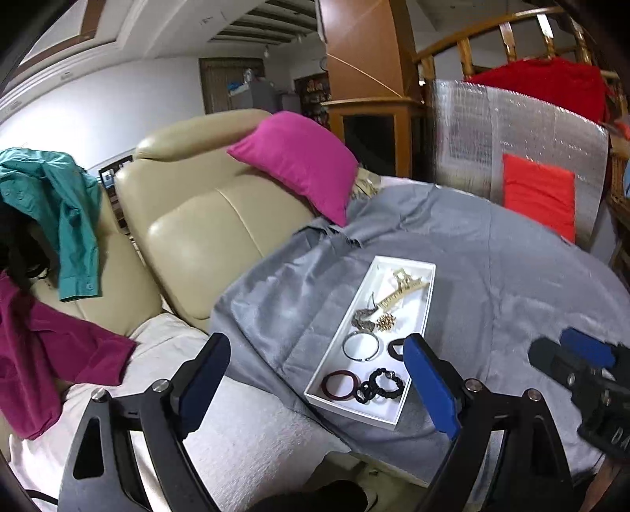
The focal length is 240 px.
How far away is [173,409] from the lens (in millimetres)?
64

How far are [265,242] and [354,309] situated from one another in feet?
1.016

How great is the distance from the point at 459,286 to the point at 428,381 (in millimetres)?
474

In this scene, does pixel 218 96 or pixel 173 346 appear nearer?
pixel 173 346

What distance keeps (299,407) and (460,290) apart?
1.313ft

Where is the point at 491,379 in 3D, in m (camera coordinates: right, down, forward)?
(0.285, 0.175, 0.282)

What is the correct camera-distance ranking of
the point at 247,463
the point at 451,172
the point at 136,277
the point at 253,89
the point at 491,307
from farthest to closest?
1. the point at 253,89
2. the point at 451,172
3. the point at 136,277
4. the point at 491,307
5. the point at 247,463

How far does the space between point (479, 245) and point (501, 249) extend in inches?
3.12

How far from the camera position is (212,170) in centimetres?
64.4

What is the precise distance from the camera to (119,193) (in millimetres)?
538

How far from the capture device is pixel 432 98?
85.1 centimetres

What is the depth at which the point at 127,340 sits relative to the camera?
41.1cm

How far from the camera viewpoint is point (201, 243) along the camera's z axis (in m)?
0.541

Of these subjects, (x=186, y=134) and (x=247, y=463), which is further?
(x=186, y=134)

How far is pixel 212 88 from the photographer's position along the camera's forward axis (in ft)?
10.667

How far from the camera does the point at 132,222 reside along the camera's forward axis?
0.544 metres

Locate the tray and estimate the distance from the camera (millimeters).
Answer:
(427,299), 410 millimeters

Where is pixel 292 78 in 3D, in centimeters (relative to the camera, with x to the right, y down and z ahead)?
(-53.2, -459.5, 444.8)
